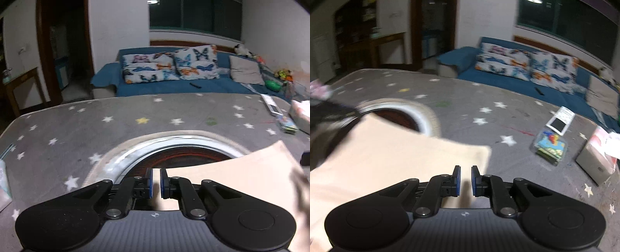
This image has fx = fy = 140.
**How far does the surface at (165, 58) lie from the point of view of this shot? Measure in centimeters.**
156.4

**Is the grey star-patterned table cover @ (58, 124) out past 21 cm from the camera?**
yes

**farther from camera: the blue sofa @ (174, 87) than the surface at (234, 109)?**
yes

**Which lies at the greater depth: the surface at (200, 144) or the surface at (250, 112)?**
surface at (250, 112)

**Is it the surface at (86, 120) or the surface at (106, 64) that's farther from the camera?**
surface at (106, 64)

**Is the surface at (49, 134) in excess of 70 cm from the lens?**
no

